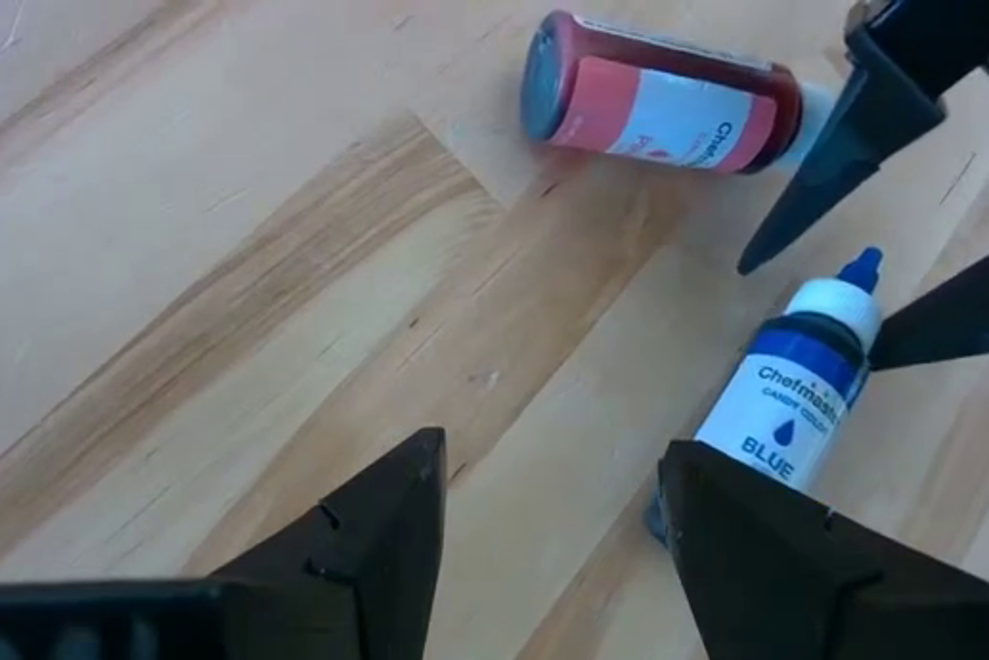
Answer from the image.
- How wide does the red bottle measure (centimeters)?
= 3.2
- What's the distance from my viewpoint to the red bottle (centimeters)?
= 17.1
- Give me the longest visible dimension of the red bottle. (Unit: centimeters)
= 8.5
